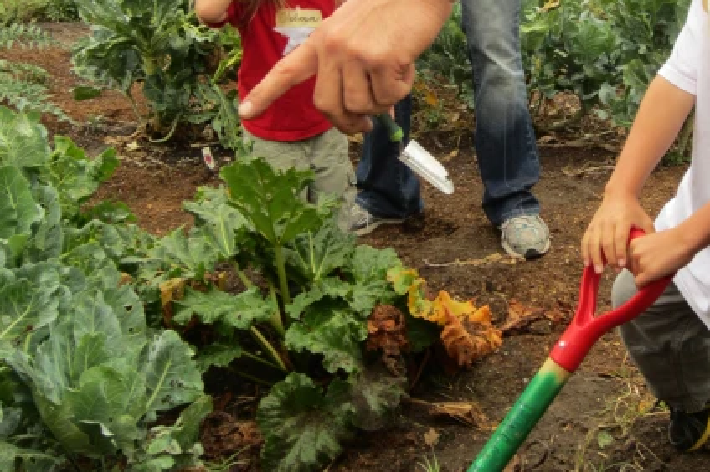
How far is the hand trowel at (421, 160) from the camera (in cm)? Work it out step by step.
Endpoints: (379, 119), (454, 191)
Real size ~ 24.2 cm
Size in pixels = sqrt((454 - 379)**2 + (191 - 119)**2) = 104 px
Focal length ~ 1400 px
Depth = focal length * real size / size in pixels = 1400 * 24.2 / 104 = 325.8 cm
